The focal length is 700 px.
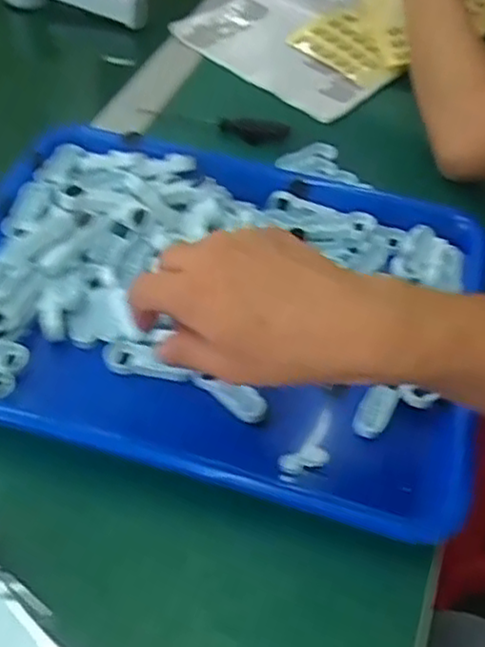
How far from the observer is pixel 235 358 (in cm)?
31.2

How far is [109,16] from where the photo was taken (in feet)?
2.116

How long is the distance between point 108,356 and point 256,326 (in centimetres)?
14.9

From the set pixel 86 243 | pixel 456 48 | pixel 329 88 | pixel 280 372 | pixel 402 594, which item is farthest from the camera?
pixel 329 88

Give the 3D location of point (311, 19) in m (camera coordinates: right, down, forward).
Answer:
(0.067, -0.297, 0.666)

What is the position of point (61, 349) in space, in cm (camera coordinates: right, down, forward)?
(-10.9, 1.5, 42.3)

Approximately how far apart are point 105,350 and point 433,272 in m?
0.222

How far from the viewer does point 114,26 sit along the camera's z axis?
64.8 cm

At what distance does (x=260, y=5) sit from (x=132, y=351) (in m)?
0.423

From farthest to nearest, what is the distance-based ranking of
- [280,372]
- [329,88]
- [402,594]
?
[329,88]
[402,594]
[280,372]

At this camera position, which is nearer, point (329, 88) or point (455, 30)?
point (455, 30)

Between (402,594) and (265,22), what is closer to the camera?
(402,594)

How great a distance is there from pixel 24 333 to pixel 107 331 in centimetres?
5.0

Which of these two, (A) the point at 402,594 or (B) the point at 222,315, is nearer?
(B) the point at 222,315

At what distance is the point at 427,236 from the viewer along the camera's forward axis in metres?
0.475

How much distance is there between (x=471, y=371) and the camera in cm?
30.4

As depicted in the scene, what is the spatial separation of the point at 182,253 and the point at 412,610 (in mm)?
210

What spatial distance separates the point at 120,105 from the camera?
73.1cm

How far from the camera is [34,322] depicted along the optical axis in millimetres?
424

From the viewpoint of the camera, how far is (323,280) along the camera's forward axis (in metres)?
0.306

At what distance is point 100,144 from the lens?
512mm

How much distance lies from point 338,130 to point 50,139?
23.4 centimetres

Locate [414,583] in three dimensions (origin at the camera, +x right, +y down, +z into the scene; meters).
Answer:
(0.086, 0.130, 0.353)
